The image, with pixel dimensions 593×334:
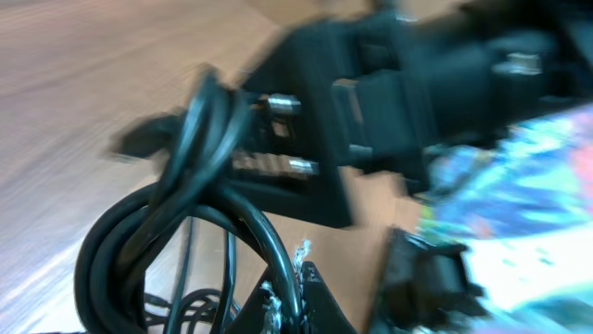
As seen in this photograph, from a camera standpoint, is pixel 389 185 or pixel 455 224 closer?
pixel 389 185

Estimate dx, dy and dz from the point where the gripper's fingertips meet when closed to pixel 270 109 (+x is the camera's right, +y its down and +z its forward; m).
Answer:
(-0.008, -0.053, 0.007)

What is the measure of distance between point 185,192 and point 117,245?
0.090 ft

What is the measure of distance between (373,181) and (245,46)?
1.393ft

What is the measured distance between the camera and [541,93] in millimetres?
113

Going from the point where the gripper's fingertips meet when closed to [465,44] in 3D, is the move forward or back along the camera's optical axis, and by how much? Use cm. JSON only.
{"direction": "forward", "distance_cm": 1.8}

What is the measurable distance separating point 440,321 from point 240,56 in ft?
2.001

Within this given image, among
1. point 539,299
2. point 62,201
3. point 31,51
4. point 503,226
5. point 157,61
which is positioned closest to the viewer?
point 539,299

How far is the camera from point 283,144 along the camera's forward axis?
104 mm

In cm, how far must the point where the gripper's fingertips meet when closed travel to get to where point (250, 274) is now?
32.9

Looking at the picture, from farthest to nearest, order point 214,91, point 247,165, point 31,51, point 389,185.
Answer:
point 389,185 → point 31,51 → point 247,165 → point 214,91

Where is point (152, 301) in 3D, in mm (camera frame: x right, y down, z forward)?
(-163, 150, 335)

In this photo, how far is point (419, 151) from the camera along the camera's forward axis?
99 mm

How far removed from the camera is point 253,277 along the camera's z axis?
398 millimetres

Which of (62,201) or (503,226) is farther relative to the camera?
(503,226)

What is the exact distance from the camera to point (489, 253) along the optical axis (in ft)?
1.070

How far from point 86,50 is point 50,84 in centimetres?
9.9

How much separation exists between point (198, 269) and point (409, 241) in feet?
1.143

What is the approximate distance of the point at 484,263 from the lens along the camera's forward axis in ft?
1.056

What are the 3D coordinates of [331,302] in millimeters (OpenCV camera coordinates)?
(7, 30, 66)

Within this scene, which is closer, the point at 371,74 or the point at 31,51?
the point at 371,74

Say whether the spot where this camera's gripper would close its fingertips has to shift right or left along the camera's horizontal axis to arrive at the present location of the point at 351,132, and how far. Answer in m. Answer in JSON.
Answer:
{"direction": "right", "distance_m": 0.018}

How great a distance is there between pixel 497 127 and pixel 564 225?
100.8cm

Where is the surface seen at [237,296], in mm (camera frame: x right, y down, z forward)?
(-75, 162, 376)

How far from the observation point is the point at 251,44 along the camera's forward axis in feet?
2.354

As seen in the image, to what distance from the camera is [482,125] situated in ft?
0.398

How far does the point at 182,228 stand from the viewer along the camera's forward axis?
0.392 m
